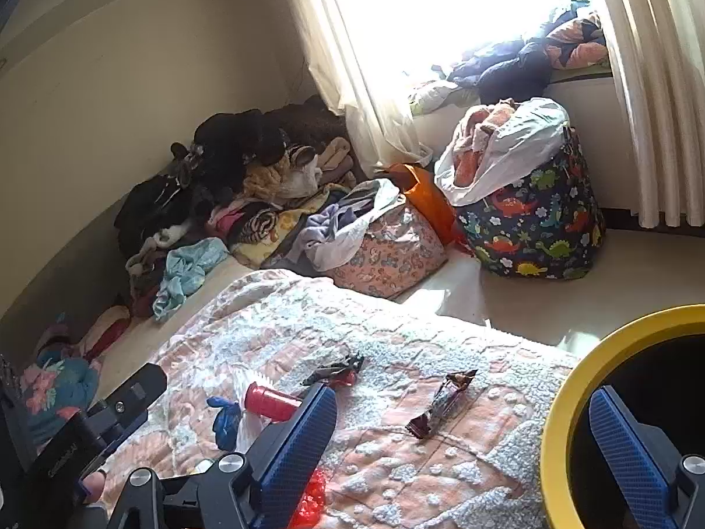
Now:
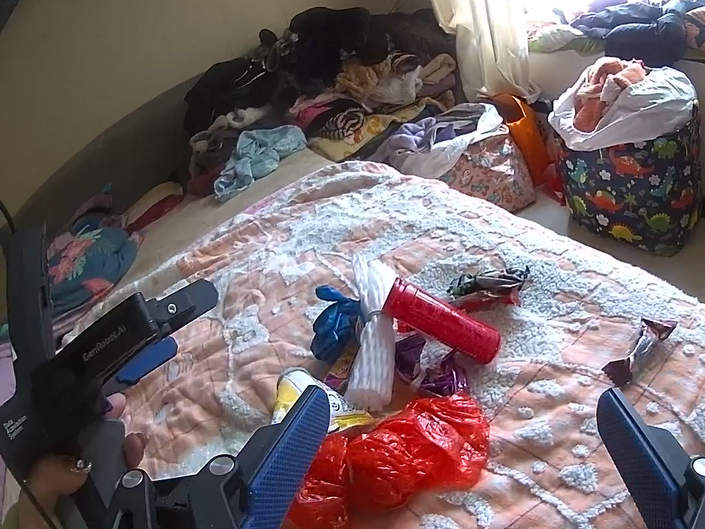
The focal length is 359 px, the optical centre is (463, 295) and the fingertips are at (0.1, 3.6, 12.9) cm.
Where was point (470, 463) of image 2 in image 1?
[309, 510]
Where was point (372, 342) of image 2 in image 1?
[242, 434]
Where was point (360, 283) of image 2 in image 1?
[237, 390]
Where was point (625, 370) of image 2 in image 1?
[424, 424]
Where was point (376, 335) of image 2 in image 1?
[245, 428]
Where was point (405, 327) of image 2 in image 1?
[264, 418]
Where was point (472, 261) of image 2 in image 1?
[326, 353]
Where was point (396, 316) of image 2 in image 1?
[256, 411]
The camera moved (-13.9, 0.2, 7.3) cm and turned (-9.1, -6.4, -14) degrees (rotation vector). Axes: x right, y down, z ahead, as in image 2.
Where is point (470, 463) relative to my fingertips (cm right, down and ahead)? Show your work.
In image 1: (309, 510)
Lens distortion: too large to triangulate
Depth by eye ≈ 20.3 cm
Right of the camera ≈ 0.4 cm
Down from the camera ≈ 10.3 cm
Offset = (right, down, depth) - fingertips = (0.4, 10.3, 20.3) - (0.1, 3.6, 12.9) = (0.3, 6.7, 7.4) cm
Is that point where the fingertips would close? no
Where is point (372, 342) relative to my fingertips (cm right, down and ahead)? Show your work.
In image 1: (242, 434)
Lens distortion: too large to triangulate
Depth by eye ≈ 24.9 cm
Right of the camera ≈ -6.5 cm
Down from the camera ≈ 3.4 cm
Offset = (right, down, depth) - fingertips = (-6.5, 3.4, 24.9) - (0.1, 3.6, 12.9) = (-6.6, -0.2, 12.0) cm
Is that point where the fingertips would close? no
